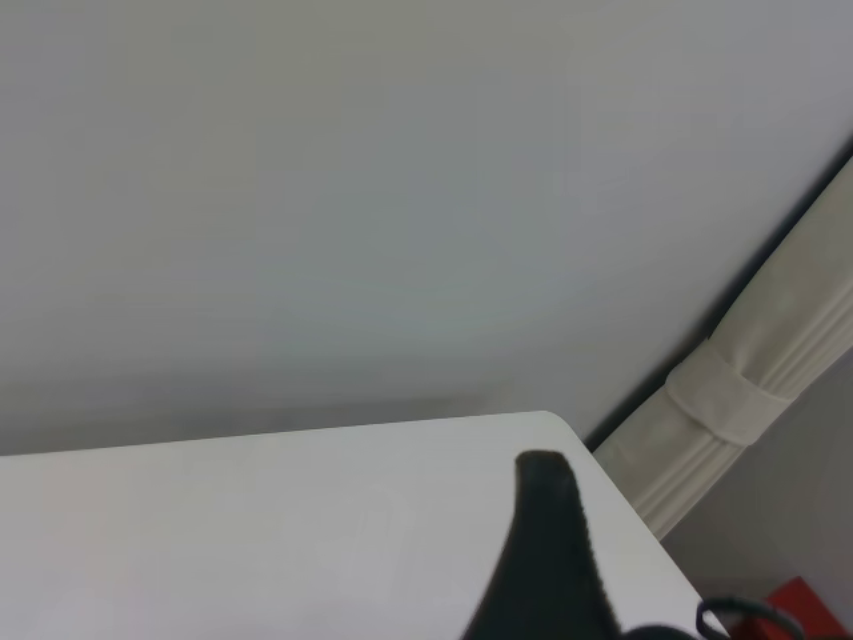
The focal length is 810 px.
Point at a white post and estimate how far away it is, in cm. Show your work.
Location: (745, 387)
Edges: (721, 319), (803, 391)
Size in pixels = sqrt((803 - 721)^2 + (391 - 319)^2) = 109 px
Real size: about 14.8 cm
Depth = focal length * real size / size in pixels = 810 * 14.8 / 109 = 110.0 cm
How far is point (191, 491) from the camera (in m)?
0.589
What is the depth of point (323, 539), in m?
0.614
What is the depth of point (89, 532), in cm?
52.4
